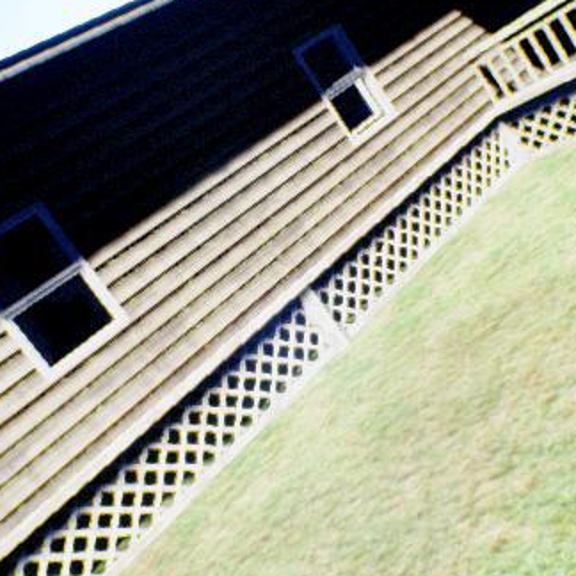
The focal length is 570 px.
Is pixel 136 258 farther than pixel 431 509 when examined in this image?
Yes

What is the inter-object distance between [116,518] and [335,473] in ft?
8.12

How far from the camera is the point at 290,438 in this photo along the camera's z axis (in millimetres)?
6146

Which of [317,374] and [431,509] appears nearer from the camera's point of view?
[431,509]

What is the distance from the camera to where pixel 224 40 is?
7.17m

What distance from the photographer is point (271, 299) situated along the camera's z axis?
23.1ft

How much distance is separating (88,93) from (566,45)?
9093 mm

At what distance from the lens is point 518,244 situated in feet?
22.7

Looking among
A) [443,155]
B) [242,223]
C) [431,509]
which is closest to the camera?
[431,509]

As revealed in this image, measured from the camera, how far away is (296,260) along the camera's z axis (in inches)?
286

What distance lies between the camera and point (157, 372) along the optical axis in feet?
20.4

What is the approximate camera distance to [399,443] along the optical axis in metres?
4.84

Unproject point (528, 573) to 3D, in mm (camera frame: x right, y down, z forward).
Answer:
(1242, 1474, 3110)

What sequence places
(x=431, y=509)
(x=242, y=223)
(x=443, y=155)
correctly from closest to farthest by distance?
(x=431, y=509)
(x=242, y=223)
(x=443, y=155)

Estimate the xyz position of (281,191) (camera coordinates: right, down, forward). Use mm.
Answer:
(-101, -1272, 7307)

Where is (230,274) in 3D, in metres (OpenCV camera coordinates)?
(-0.71, -0.18, 6.80)

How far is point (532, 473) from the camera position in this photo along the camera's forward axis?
3684 mm

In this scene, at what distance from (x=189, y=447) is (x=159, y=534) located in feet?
3.01

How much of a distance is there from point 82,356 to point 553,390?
4355mm

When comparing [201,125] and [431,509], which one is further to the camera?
[201,125]

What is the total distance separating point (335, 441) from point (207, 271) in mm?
2456

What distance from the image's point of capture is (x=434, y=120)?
8825 mm

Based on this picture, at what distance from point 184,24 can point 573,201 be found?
5241 mm
